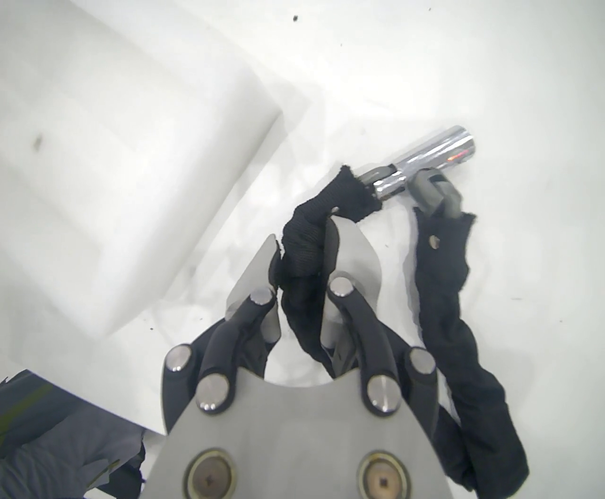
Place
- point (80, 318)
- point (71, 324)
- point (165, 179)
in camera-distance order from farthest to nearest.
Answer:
point (71, 324) → point (80, 318) → point (165, 179)

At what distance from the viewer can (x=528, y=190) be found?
11.4 cm

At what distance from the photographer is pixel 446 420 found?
0.147m

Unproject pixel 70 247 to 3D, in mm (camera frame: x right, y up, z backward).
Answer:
(-136, -4, -125)

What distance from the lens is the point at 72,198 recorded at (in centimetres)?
13.5

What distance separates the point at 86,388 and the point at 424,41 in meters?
0.379

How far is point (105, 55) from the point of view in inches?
4.64

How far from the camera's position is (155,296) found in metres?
0.145

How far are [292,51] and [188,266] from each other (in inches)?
5.61

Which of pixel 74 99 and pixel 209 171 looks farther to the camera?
pixel 74 99

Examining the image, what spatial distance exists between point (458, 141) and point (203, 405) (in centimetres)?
14.1

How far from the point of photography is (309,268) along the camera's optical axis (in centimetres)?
11.1

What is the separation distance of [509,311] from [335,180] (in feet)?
0.444

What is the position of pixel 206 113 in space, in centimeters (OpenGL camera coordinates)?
(-3.5, 4.7, -8.3)

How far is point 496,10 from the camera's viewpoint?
9.5 cm

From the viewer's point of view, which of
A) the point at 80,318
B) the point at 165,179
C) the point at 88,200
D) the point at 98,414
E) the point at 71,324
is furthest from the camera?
the point at 98,414

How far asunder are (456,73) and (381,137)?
47 mm

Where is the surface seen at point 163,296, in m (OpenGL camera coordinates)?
(-0.100, -0.040, -0.161)

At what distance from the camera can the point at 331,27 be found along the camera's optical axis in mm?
107

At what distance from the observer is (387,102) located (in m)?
0.113

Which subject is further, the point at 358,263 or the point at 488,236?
the point at 488,236

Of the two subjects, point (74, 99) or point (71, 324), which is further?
point (71, 324)

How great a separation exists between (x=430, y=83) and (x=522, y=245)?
0.103 metres
